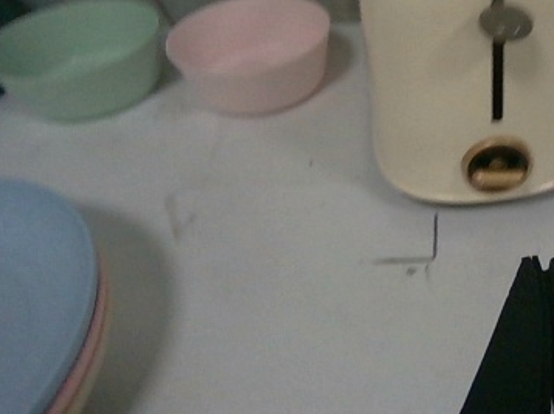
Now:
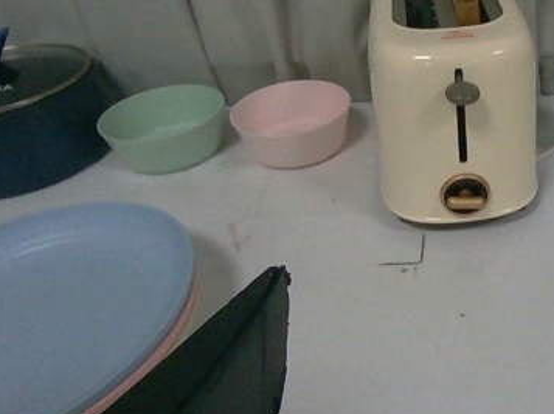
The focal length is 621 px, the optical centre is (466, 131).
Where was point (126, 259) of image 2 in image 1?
[13, 256]
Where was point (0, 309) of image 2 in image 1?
out of view
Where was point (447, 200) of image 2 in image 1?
[473, 174]
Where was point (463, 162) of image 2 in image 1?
[496, 120]
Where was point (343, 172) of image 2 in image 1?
[323, 122]
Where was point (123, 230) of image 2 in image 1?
[7, 213]
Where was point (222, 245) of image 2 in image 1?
[155, 230]
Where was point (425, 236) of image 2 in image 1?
[439, 218]
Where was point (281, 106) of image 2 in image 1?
[239, 29]
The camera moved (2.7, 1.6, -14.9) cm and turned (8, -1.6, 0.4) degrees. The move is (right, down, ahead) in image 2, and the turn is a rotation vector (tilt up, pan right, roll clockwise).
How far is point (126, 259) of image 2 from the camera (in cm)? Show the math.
Same point in image 1: (13, 256)
Lens distortion: too large to triangulate
Estimated depth ≈ 47.4 cm
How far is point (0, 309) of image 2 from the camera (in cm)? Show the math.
Same point in image 1: out of view, so can't triangulate
Estimated depth ≈ 44.1 cm
